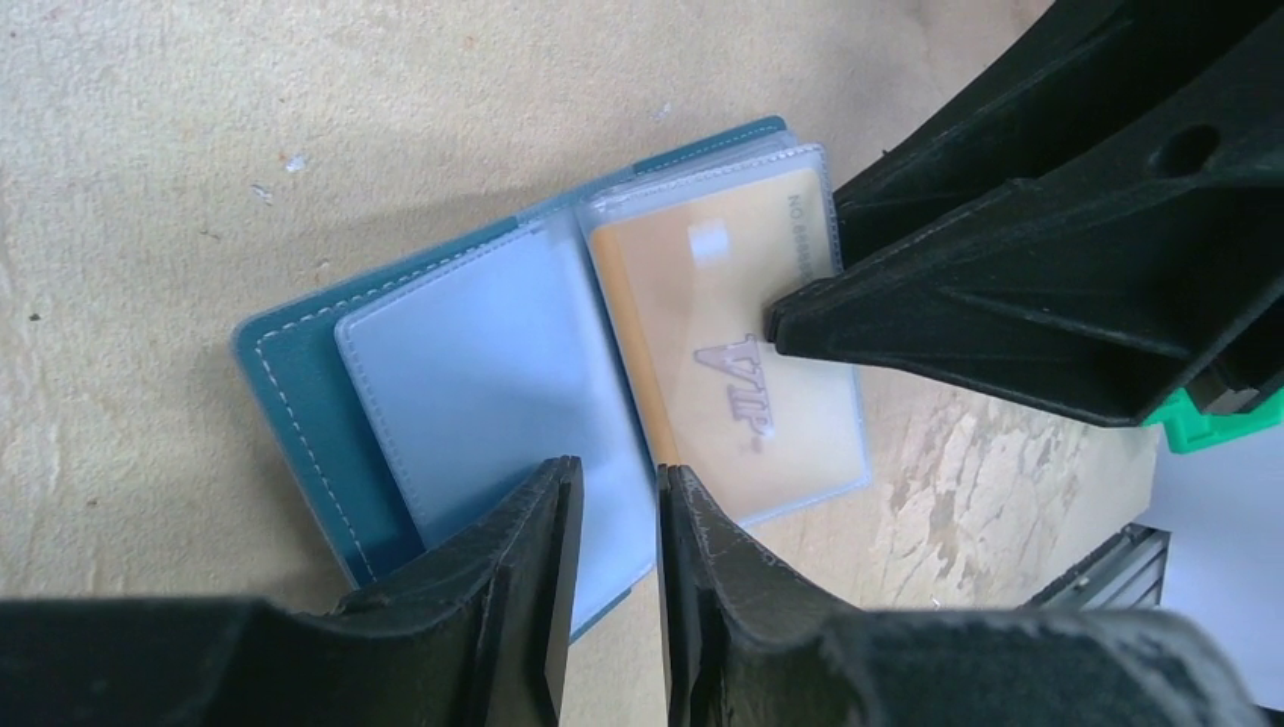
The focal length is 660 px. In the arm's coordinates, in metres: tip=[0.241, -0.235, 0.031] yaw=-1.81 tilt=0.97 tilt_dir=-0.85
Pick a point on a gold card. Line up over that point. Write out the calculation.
Gold card: pixel (742, 365)
Spot straight below the gripper: (591, 465)
Error right in the picture ≈ 0.030 m
Error up in the picture ≈ 0.023 m
Picture right, in the arm's axes = (cos(yaw), sin(yaw)) = (cos(-1.81), sin(-1.81)) = (-0.237, -0.972)
Picture up, in the arm's axes = (-sin(yaw), cos(yaw)) = (0.972, -0.237)
Move = error right × picture right + error up × picture up = 0.030 × (-0.237, -0.972) + 0.023 × (0.972, -0.237) = (0.015, -0.035) m
New position = tip + move = (0.241, -0.235) + (0.015, -0.035) = (0.256, -0.270) m
Length of the move = √(0.015² + (-0.035)²) = 0.038 m
Lined up before moving (within 0.02 m)? 0.038 ≥ 0.02, so no
